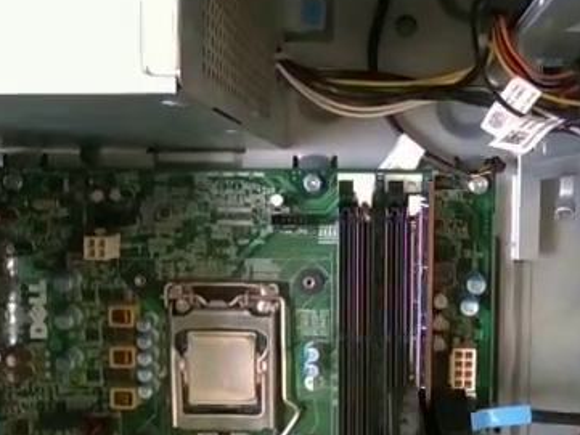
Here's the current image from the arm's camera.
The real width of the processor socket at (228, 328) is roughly 5 centimetres.
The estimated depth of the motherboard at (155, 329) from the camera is 28 centimetres.
